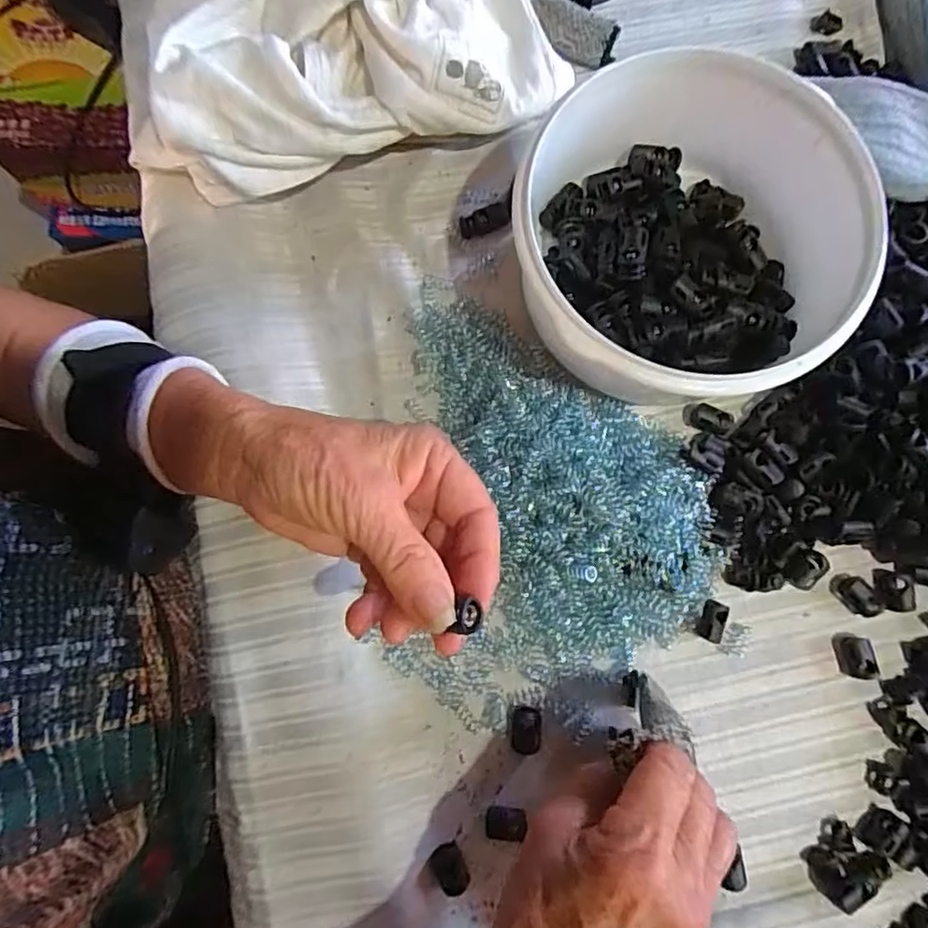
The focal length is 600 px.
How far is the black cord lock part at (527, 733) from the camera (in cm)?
29.5
